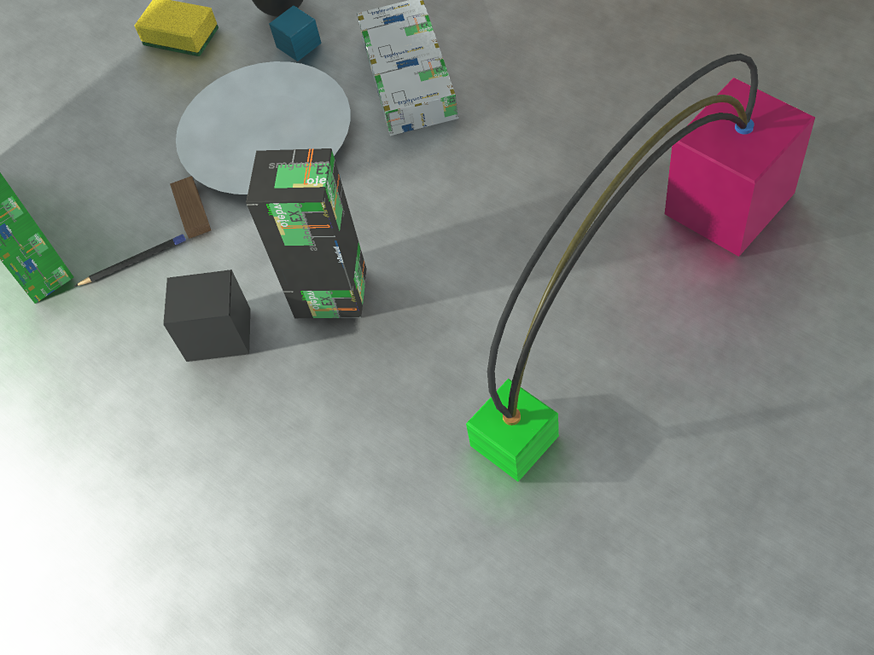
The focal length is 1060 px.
The cube near column 295, row 33 is how far from the camera?
approximately 1.32 m

The spot at column 364, row 278 further away than the spot at column 23, row 604? True or false?
true

Compare the plate near column 259, row 120 with the box near column 308, row 232: which one is closer to the camera?
the box

